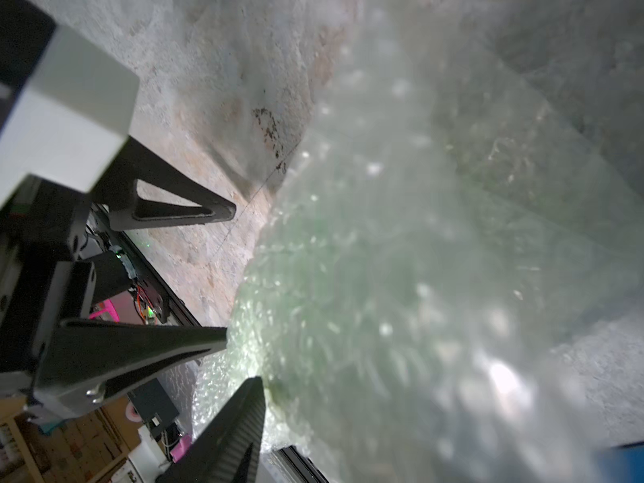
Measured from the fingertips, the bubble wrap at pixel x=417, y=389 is 3.3 centimeters away.
